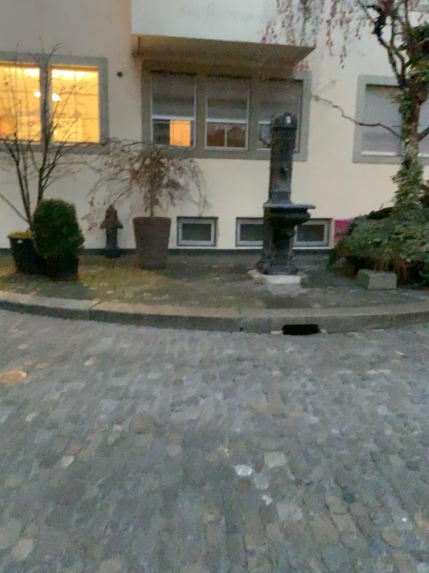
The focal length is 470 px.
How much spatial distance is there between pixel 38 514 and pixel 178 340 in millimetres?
2457

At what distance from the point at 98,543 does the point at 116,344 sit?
2.36m

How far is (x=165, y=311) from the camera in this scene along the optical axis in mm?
4941

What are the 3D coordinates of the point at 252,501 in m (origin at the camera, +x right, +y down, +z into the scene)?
(0.16, 0.93, 1.99)

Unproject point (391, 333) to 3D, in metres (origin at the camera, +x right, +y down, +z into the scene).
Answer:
(1.78, 0.53, 4.75)

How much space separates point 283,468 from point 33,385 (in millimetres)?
1720

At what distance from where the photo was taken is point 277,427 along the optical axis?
2627 mm

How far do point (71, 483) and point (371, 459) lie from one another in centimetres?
143

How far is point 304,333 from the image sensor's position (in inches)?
185

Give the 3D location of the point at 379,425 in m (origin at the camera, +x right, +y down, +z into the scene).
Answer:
(0.95, 0.83, 2.70)

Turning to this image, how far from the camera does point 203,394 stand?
3.06 metres

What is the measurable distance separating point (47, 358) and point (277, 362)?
5.81 feet

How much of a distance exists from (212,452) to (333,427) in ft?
2.43

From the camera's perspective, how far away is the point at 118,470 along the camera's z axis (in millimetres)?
2162

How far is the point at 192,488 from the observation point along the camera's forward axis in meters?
2.06

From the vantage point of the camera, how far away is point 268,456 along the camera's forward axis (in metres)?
2.33

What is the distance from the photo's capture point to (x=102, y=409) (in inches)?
109

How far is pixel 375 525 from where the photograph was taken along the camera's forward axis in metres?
1.86
